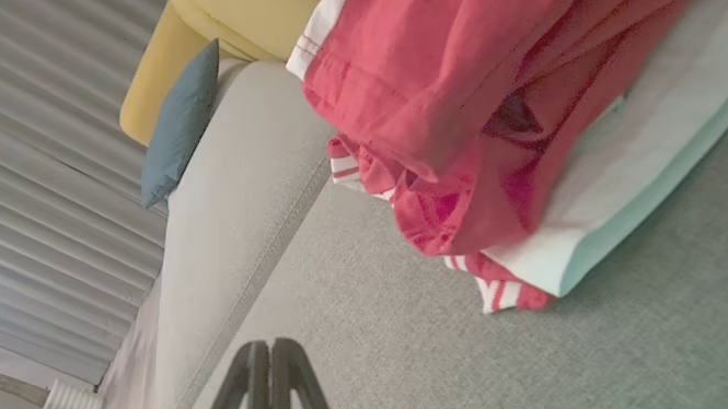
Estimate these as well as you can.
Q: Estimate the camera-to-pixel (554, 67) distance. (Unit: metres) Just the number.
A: 0.18
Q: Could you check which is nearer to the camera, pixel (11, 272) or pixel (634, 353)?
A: pixel (634, 353)
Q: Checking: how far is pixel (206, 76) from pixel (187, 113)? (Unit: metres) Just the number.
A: 0.13
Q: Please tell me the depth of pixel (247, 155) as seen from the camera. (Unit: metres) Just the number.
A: 0.85
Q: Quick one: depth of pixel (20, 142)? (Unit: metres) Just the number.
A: 3.36
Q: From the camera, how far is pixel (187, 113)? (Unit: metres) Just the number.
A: 1.71
